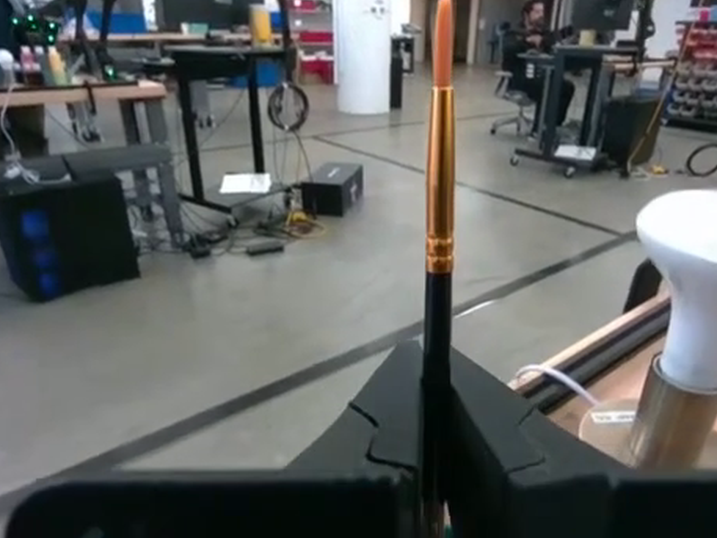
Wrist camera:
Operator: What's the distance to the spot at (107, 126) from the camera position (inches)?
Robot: About 127.1in.
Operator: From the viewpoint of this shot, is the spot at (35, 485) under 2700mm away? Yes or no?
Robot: Yes.
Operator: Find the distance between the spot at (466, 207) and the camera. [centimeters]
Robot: About 329.6cm.
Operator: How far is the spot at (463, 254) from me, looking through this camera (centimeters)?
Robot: About 264.2cm.
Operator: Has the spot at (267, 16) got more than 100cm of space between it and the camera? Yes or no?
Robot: Yes.
